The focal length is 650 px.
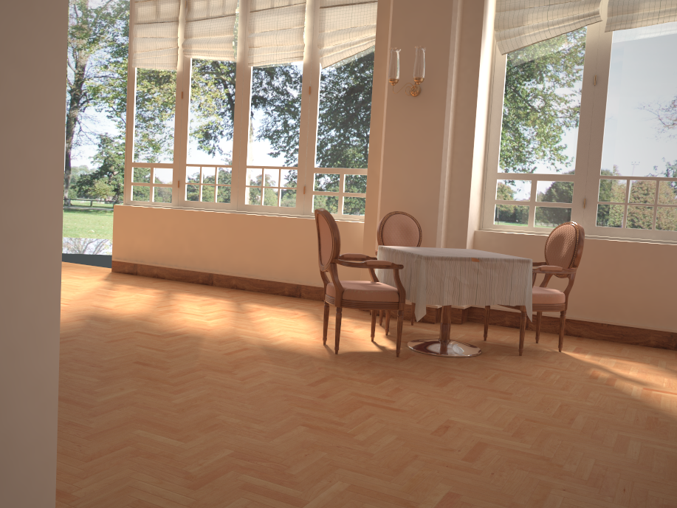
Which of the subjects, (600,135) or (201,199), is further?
(201,199)

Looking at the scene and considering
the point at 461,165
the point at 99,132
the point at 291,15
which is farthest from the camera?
the point at 99,132

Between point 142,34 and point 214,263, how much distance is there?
2837 mm

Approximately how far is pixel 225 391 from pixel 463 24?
3770 millimetres

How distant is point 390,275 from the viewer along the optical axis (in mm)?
4534

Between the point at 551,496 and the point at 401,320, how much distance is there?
200 centimetres

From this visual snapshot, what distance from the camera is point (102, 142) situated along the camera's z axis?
13.1 meters

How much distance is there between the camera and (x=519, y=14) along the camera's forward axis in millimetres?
5384

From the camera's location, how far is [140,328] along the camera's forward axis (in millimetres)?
4625

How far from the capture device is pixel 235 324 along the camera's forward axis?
5.00 meters

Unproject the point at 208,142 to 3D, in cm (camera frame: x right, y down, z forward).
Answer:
(-144, -123, 721)

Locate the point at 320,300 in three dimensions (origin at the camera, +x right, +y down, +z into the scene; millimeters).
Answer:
(-175, 454, 6443)

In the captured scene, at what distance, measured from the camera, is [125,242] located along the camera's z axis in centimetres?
765

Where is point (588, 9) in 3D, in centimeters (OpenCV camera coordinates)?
(195, -191, 515)

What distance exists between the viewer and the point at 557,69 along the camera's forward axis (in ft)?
18.0

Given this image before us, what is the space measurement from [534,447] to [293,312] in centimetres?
319

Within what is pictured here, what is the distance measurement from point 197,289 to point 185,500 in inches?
190

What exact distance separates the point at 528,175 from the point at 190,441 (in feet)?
13.2

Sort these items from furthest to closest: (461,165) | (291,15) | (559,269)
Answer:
(291,15), (461,165), (559,269)

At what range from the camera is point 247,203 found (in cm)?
700

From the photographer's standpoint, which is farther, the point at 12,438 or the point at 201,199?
the point at 201,199

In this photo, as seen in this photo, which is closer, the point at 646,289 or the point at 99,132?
the point at 646,289

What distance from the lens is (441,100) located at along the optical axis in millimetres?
5430
